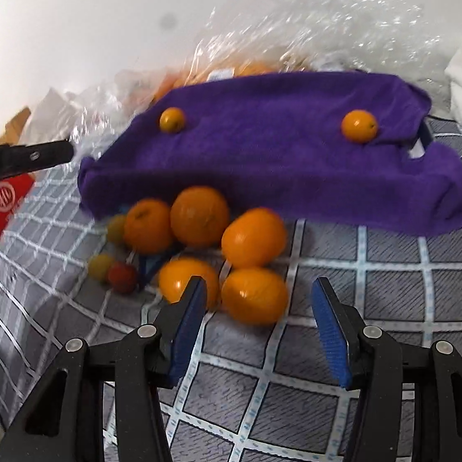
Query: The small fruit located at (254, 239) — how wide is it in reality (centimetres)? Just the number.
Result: 3.9
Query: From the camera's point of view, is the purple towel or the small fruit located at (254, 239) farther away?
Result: purple towel
